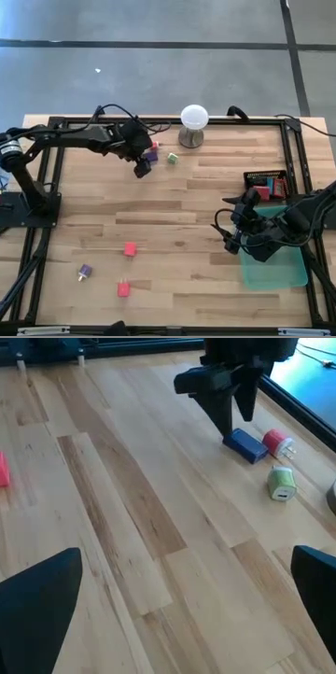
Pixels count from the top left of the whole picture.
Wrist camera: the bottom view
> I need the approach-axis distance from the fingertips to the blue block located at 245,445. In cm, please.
35.2 centimetres
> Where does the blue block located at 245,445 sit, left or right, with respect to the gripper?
right
